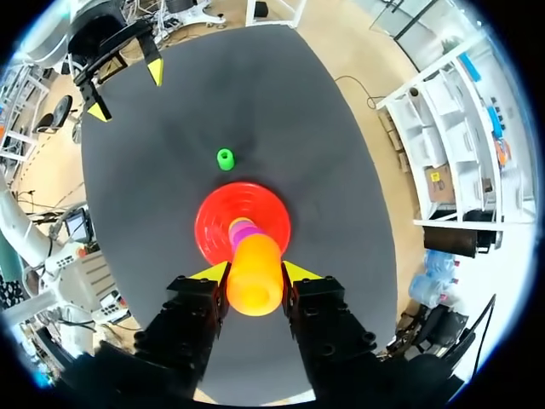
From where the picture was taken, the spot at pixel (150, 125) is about 12.2 in away.
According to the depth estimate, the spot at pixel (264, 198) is 12.2 in from the camera.
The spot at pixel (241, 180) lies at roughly 12.9 in from the camera.
